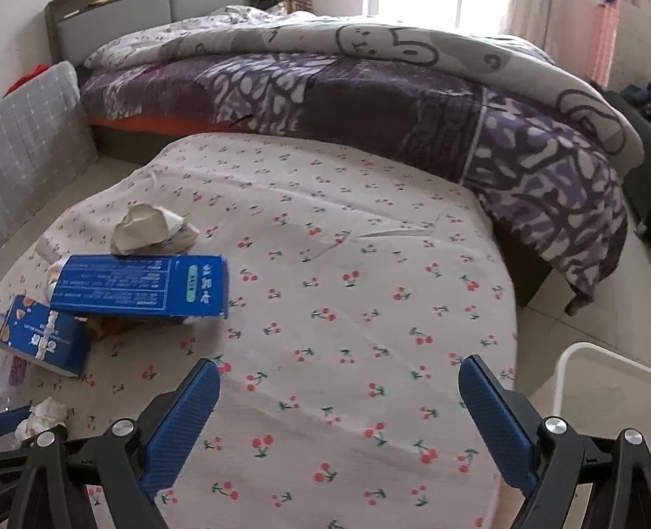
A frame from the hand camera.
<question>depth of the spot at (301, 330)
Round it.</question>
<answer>23 cm</answer>
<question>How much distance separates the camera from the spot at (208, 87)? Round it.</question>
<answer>54 cm</answer>
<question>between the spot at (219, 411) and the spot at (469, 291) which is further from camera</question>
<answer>The spot at (469, 291)</answer>
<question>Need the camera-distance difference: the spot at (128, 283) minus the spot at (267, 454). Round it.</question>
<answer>3 cm</answer>
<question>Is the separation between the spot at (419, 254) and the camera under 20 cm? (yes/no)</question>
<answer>No</answer>
